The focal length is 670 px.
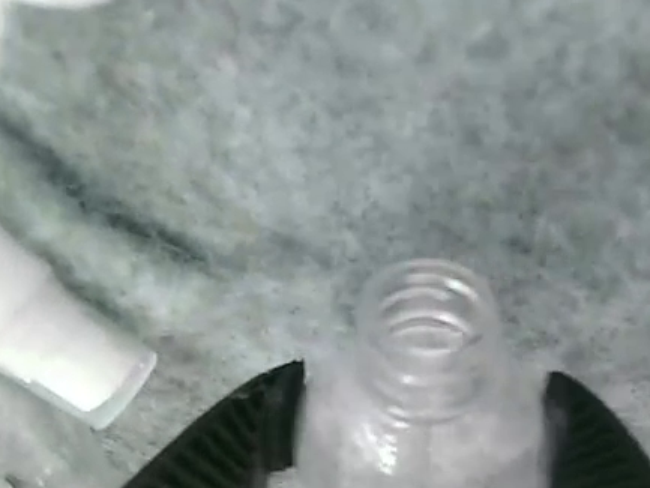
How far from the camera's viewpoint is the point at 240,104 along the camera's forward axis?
101mm

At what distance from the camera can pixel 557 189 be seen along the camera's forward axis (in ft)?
0.320

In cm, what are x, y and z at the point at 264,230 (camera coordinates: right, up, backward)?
(-1.0, 0.2, -11.5)

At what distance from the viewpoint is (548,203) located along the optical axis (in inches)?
3.90

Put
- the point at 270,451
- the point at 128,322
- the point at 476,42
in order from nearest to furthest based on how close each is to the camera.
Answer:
the point at 476,42 < the point at 270,451 < the point at 128,322

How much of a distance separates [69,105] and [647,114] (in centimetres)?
8.4

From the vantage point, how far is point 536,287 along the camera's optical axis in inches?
4.29

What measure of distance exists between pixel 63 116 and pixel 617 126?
0.269ft

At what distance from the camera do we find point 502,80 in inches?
3.54

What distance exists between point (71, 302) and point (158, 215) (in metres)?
0.022

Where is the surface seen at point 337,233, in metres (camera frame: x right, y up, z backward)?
(0.002, 0.002, -0.112)

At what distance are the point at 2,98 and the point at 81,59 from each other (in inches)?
0.65

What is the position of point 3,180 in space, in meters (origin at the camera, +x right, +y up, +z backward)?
(-0.053, 0.010, -0.121)

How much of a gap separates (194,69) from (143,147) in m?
0.017

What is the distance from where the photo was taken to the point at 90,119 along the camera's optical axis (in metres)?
0.109

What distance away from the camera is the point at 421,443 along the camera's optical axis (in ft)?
0.355

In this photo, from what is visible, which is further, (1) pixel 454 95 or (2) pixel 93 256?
(2) pixel 93 256

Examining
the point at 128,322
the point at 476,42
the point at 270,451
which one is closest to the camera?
the point at 476,42

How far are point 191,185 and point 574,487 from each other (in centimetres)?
7.6

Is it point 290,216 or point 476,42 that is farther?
point 290,216

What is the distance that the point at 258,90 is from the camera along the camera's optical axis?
0.326ft

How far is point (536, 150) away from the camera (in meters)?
0.095

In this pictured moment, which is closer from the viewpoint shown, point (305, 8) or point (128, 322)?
point (305, 8)
